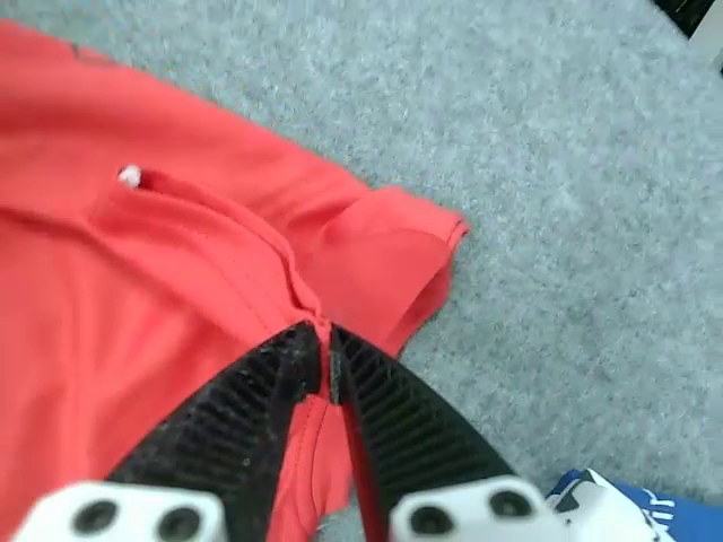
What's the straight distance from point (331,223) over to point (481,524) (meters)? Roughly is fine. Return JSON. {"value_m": 0.15}
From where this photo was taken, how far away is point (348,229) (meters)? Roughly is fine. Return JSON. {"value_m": 0.21}
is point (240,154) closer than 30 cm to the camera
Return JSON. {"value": true}
